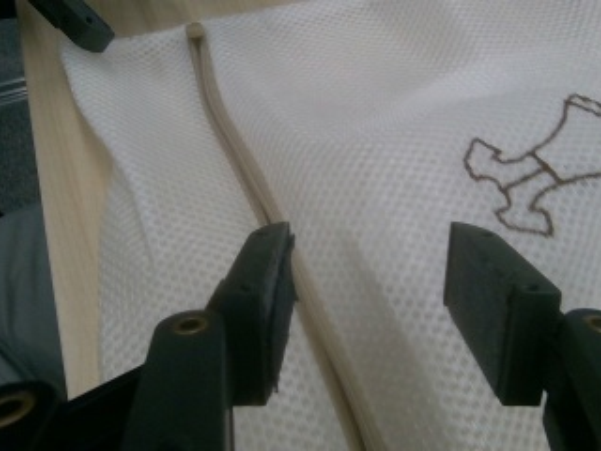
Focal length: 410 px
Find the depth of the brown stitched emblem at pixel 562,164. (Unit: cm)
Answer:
Depth: 18.4 centimeters.
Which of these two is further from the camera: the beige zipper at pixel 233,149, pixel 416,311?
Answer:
The beige zipper at pixel 233,149 is further.
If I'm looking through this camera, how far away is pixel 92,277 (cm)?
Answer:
18.3 centimeters.
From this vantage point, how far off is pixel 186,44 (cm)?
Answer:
Looks like 25.0 centimeters.
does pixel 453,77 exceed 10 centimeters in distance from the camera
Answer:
Yes.
